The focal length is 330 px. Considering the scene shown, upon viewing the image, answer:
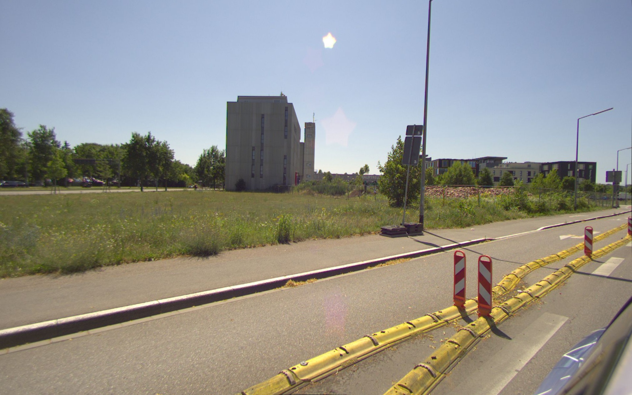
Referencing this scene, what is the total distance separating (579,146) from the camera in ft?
96.9

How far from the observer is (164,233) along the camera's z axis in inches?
306

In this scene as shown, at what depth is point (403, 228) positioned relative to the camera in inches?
411

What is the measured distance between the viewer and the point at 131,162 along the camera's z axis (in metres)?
57.1

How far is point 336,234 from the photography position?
9.49 metres

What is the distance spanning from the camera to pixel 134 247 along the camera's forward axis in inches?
262

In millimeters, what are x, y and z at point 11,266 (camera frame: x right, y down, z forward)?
(-4622, 1069, 5020)

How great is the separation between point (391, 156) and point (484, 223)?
976 cm

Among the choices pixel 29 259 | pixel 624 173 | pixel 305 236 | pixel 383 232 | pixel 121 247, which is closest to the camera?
pixel 29 259

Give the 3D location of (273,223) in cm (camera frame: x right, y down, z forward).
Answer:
(-113, 84, 976)

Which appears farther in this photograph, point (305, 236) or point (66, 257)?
point (305, 236)

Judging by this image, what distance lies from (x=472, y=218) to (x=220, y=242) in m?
12.4

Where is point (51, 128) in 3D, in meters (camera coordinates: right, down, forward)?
(-55.53, -13.28, 69.61)

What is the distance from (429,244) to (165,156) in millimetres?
68712

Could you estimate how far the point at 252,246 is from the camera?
759 centimetres

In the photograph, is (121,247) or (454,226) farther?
(454,226)

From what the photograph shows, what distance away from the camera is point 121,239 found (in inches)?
284

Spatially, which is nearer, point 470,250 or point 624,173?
point 470,250

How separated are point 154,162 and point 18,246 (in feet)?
191

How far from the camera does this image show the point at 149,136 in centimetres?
5851

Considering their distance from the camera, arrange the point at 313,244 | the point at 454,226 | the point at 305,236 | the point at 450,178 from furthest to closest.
the point at 450,178
the point at 454,226
the point at 305,236
the point at 313,244

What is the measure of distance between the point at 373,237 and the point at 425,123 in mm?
5176

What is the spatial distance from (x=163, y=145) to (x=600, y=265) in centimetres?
7265
